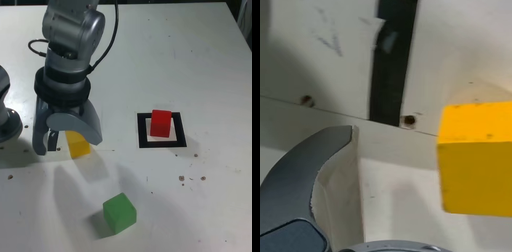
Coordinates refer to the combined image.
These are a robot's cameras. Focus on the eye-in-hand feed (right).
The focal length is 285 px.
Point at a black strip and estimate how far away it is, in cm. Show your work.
Position in the image: (393, 61)
Edges: (374, 49), (409, 53)
Apparent span = √((409 − 374)² + (53 − 49)²) = 35 px
Physical span ≈ 1.8 cm
Depth = focal length × physical span / apparent span = 285 × 1.8 / 35 = 14.7 cm
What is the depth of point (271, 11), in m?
0.16
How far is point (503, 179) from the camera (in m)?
0.12
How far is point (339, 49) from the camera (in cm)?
15.5
